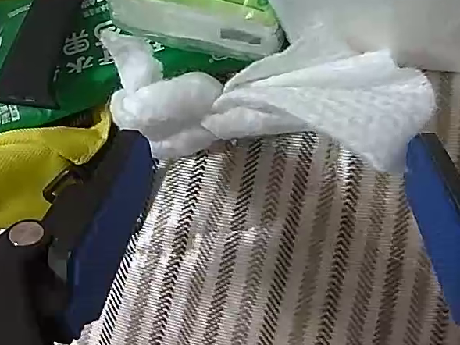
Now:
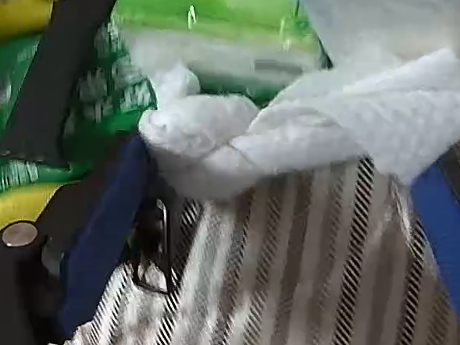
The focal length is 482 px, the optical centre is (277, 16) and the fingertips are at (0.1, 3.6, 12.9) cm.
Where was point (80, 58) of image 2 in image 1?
[68, 19]
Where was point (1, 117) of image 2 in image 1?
out of view
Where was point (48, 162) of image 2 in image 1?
[31, 104]
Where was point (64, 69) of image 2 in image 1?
[53, 28]
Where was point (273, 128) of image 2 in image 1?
[233, 108]
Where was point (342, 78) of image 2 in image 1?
[295, 58]
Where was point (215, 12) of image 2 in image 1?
out of view
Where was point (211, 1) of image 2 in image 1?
out of view
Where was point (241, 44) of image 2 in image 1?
[211, 12]
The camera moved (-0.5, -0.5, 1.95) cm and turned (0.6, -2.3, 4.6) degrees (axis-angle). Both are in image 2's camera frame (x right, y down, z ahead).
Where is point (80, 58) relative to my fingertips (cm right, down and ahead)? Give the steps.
In image 1: (68, 19)
Lens distortion: too large to triangulate
Estimated depth ≈ 12.9 cm
Right of the camera ≈ -5.6 cm
Down from the camera ≈ 1.2 cm
From the fingertips = (right, down, depth) - fingertips = (-5.6, 1.2, 12.9) - (0.1, 3.6, 12.9) = (-5.7, -2.4, 0.0) cm
Between the fingers? no
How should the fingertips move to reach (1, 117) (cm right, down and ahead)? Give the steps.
In image 1: out of view, so can't triangulate
Estimated depth ≈ 13.0 cm
Right of the camera ≈ -8.6 cm
Down from the camera ≈ 3.1 cm
From the fingertips = (right, down, depth) - fingertips = (-8.6, 3.1, 13.0) - (0.1, 3.6, 12.9) = (-8.7, -0.5, 0.1) cm
Between the fingers? no
